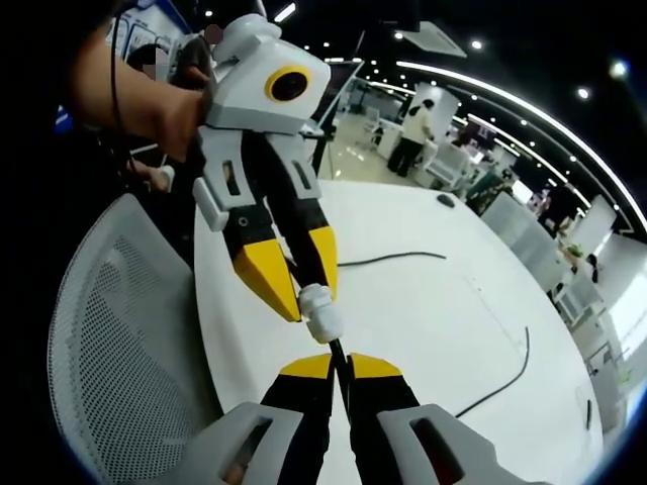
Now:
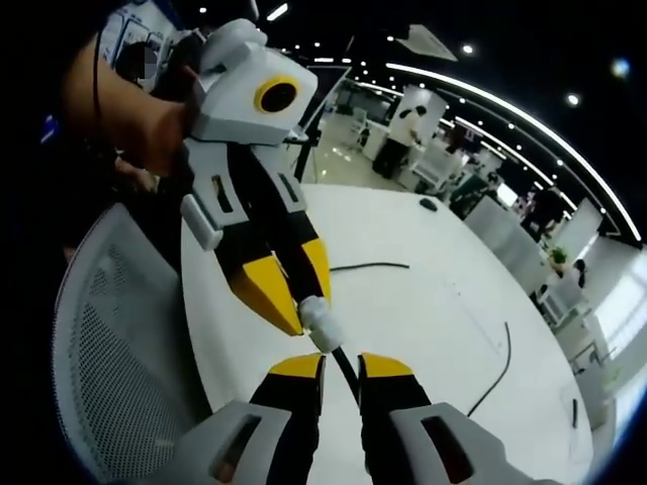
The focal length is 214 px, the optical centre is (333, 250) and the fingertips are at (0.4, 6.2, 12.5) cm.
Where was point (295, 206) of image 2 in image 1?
[307, 193]
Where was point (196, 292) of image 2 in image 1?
[209, 285]
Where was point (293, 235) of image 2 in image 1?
[301, 221]
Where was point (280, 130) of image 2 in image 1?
[292, 119]
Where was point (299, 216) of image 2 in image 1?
[310, 203]
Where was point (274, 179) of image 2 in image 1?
[287, 166]
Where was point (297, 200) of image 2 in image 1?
[310, 188]
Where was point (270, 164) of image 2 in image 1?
[285, 152]
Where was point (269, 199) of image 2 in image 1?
[280, 185]
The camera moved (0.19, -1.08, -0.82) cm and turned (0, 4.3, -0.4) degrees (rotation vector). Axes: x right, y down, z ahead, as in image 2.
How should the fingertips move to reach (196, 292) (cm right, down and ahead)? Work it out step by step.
Match in image 1: (209, 285)
Lens distortion: too large to triangulate
Estimated depth ≈ 27.8 cm
Right of the camera ≈ -21.1 cm
Down from the camera ≈ 6.4 cm
Offset = (right, down, depth) − fingertips = (-21.1, 6.4, 27.8) − (0.4, 6.2, 12.5) = (-21.5, 0.2, 15.3) cm
Between the fingers? no
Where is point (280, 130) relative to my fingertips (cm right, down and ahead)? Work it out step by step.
Match in image 1: (292, 119)
Lens distortion: too large to triangulate
Estimated depth ≈ 14.3 cm
Right of the camera ≈ -4.0 cm
Down from the camera ≈ -9.3 cm
Offset = (right, down, depth) − fingertips = (-4.0, -9.3, 14.3) − (0.4, 6.2, 12.5) = (-4.4, -15.5, 1.8) cm
Between the fingers? no
